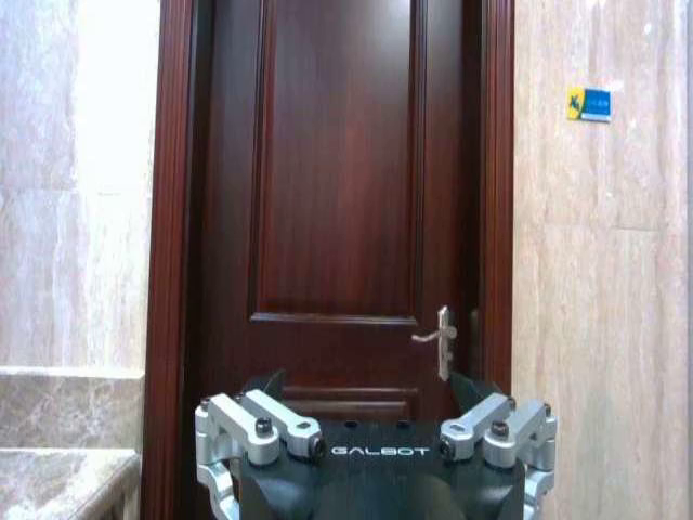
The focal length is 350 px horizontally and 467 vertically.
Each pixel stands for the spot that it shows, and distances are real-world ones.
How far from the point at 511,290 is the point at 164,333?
79.0 cm

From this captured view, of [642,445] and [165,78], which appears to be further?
[642,445]

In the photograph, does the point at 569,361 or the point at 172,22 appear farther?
the point at 569,361

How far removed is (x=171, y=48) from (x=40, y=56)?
288 millimetres

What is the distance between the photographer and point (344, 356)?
35.51 inches

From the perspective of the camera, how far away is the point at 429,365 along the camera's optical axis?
3.042 feet

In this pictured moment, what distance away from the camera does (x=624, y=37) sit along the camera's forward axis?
92.5 cm

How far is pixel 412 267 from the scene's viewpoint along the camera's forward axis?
3.072 ft

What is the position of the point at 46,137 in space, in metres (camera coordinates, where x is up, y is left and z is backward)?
(0.203, 0.674, -0.767)

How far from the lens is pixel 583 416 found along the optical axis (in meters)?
0.871

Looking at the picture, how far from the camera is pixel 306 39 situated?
92.7 cm

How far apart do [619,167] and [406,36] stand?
614 mm

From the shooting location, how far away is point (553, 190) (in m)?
0.885

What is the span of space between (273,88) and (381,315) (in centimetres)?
52.3

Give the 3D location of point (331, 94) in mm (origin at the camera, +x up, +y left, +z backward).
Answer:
(329, 55, -930)

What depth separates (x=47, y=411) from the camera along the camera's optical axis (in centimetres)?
70.8

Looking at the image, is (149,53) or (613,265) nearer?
(149,53)

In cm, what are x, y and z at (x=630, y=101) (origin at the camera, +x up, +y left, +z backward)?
(31.3, -72.8, -92.0)

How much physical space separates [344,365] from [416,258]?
0.282 m

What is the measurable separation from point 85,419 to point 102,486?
0.156 meters

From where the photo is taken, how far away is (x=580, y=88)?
90.5 cm
